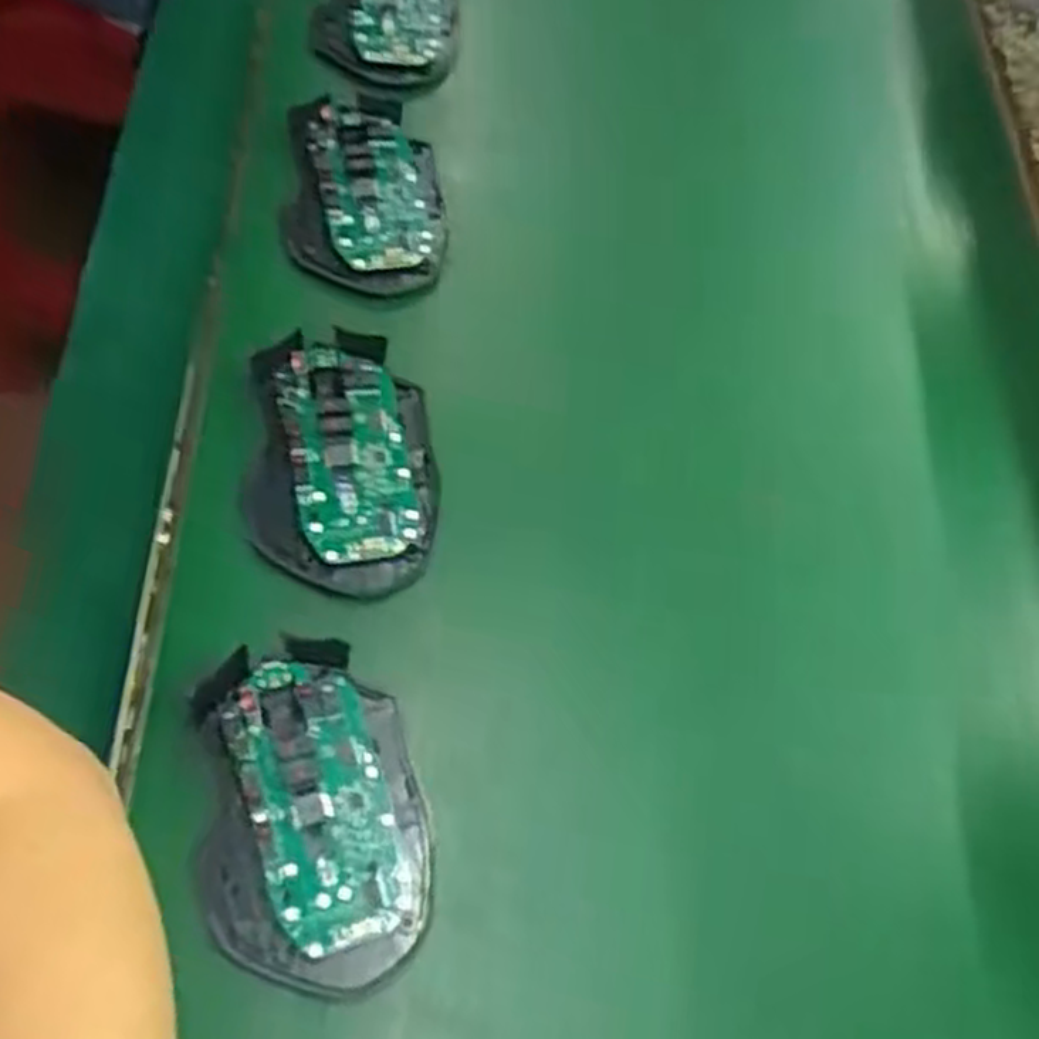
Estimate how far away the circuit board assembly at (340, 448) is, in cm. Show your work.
Endpoints: (343, 329), (345, 597)
Actual span: about 10.9 cm
Span in the image = sqrt((345 - 343)^2 + (597 - 329)^2) = 268 px
Focal length: about 1100 px
Distance from the camera = focal length * actual span / span in the image = 1100 * 10.9 / 268 = 44.7 cm
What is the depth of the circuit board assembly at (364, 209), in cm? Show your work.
Endpoints: (367, 97), (367, 296)
Actual span: about 9.6 cm
Span in the image = 296 - 97 = 199 px
Distance from the camera = focal length * actual span / span in the image = 1100 * 9.6 / 199 = 53.1 cm
